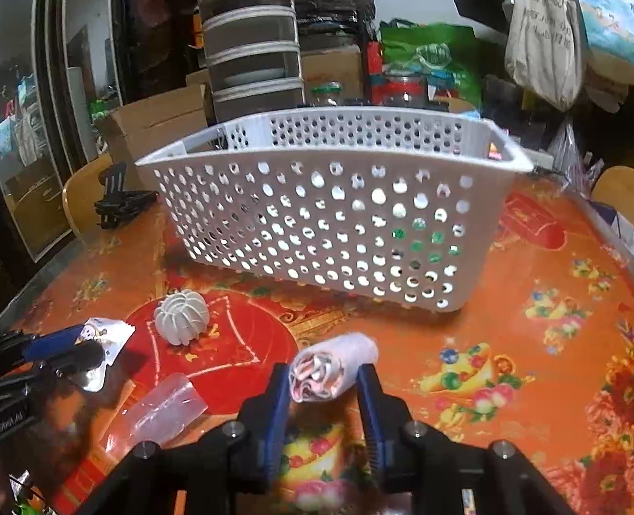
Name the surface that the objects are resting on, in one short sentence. They are on a table with a shiny orange and red covering patterned with flowers and fruit.
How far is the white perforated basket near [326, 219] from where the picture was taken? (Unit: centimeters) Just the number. 17.9
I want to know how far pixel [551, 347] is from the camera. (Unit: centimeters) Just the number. 16.4
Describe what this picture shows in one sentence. A robot gripper with dark blue fingers is at a small rolled pink-and-white item on a table, with a white perforated basket behind it, a ridged pale round object to the left, and household clutter in the background.
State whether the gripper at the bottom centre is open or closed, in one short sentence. The gripper is partly open, with its two fingers on either side of a small rolled item.
